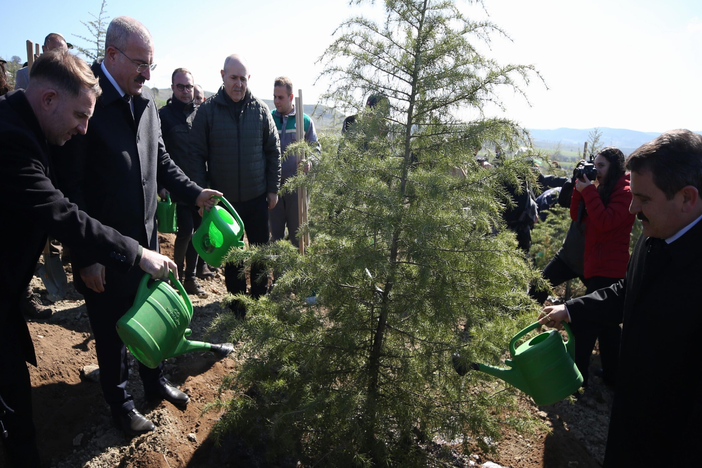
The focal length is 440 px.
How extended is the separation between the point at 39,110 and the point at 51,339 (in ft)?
7.62

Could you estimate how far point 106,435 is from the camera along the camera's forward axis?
2.83 m

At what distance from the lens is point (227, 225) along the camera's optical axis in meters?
2.79

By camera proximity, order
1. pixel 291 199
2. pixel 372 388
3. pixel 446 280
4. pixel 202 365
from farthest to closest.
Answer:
pixel 291 199 → pixel 202 365 → pixel 372 388 → pixel 446 280

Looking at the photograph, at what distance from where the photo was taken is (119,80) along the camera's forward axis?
255 cm

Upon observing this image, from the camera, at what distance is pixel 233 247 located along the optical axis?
105 inches

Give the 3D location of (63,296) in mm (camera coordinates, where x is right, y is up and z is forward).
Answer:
(-2858, -619, 4244)

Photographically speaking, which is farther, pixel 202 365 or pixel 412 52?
pixel 202 365

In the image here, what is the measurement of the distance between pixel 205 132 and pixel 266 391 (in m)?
2.65

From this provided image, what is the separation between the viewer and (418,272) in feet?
7.31

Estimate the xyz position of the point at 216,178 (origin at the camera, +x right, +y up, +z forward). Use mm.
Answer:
(-1288, 534, 4161)

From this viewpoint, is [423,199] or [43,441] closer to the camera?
[423,199]

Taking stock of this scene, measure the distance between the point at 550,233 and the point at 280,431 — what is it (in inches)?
205

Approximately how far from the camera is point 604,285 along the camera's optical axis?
145 inches

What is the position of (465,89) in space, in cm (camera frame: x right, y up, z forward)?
(57, 72, 223)

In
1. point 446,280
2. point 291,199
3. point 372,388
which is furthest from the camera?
point 291,199

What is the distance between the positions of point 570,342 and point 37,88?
287cm

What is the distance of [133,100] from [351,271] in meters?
1.78

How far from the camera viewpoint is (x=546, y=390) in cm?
211

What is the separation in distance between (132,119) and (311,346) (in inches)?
67.9

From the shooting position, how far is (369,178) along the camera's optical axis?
2.24 meters

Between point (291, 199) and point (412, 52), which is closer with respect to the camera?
point (412, 52)

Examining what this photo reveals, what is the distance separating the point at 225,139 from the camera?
4120 millimetres
